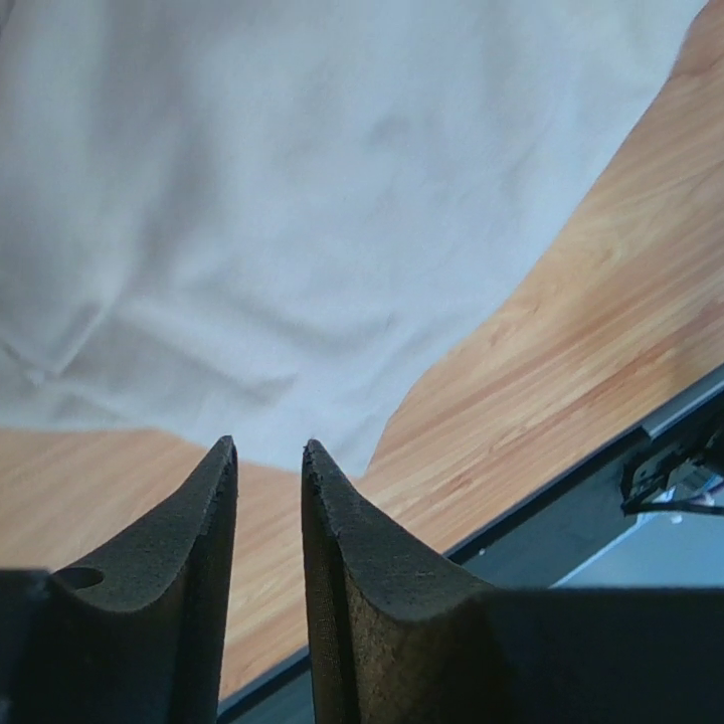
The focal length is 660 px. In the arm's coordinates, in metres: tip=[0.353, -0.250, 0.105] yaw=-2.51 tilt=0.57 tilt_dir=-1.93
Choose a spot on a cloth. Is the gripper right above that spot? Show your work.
Cloth: pixel (259, 187)
Where the gripper would land: (174, 333)
Gap right in the picture: about 0.025 m
Gap up in the picture: about 0.042 m
Picture right, in the arm's axes = (cos(yaw), sin(yaw)) = (cos(-2.51), sin(-2.51)) = (-0.807, -0.590)
Picture up, in the arm's axes = (-sin(yaw), cos(yaw)) = (0.590, -0.807)
Move = gap right * picture right + gap up * picture up = 0.025 * (-0.807, -0.590) + 0.042 * (0.590, -0.807) = (0.005, -0.049) m
New position = tip + move = (0.353, -0.250) + (0.005, -0.049) = (0.358, -0.299) m
Distance to move = sqrt(0.005^2 + (-0.049)^2) = 0.049 m
Lined up (within 0.02 m)? 0.049 >= 0.02, so no
